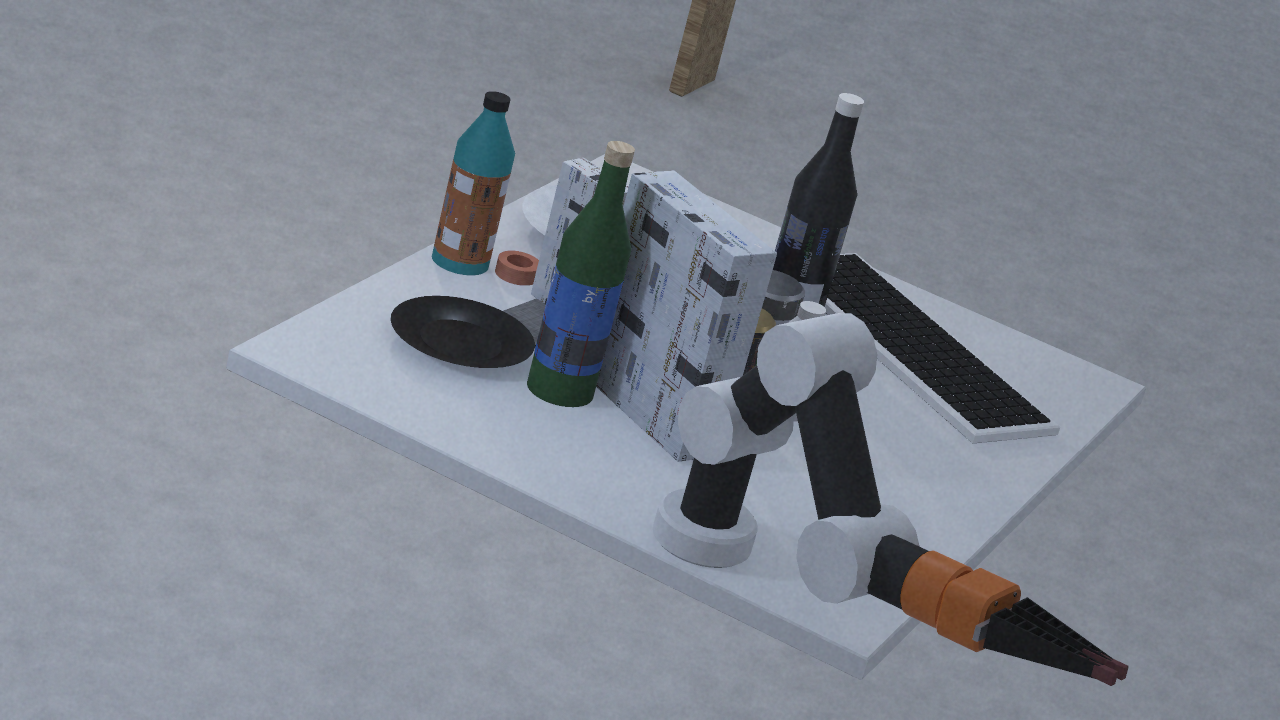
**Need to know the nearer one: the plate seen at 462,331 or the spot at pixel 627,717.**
the plate seen at 462,331

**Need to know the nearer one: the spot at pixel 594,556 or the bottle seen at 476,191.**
the bottle seen at 476,191

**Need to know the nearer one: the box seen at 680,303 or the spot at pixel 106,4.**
the box seen at 680,303

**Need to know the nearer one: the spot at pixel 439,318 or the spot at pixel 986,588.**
the spot at pixel 986,588

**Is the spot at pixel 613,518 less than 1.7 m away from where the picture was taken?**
nope

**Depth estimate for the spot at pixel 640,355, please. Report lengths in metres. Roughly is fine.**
3.2 m

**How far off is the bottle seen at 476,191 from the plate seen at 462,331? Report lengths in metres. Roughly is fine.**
0.2 m

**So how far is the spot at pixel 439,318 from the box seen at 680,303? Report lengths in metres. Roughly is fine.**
0.3 m

